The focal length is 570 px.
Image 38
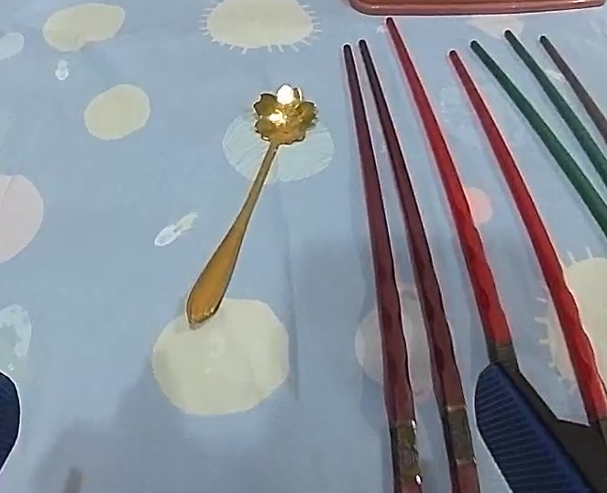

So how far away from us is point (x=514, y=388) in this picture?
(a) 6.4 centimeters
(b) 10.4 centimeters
b
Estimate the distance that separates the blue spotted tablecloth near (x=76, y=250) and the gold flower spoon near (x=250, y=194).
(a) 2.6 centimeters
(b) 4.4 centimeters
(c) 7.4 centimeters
c
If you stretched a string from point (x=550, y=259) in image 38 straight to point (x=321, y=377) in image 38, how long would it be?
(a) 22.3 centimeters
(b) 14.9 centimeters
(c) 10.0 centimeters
c
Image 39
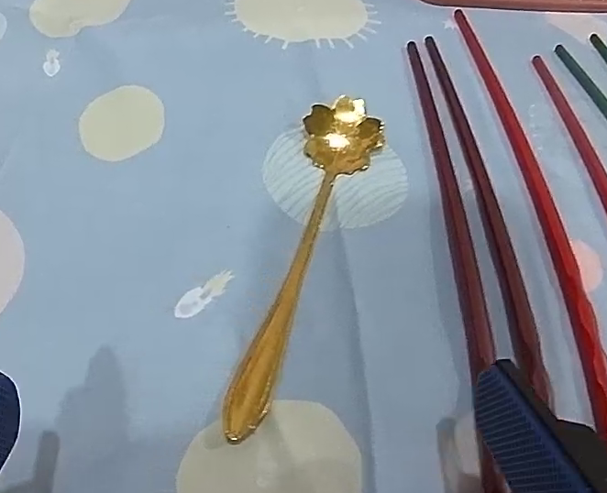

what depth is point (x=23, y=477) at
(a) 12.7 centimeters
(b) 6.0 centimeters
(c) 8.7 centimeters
a
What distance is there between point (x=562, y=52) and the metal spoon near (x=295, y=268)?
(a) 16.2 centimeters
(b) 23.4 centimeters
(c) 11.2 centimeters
a
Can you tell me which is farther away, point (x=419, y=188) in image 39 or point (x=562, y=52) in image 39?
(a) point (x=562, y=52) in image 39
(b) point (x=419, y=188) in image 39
a
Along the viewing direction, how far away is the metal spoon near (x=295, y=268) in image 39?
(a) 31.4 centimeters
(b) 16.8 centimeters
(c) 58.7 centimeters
b
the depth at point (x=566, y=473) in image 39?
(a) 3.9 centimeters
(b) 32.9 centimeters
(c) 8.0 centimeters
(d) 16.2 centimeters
c
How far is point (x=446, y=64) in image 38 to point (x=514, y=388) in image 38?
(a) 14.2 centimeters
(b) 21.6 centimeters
b
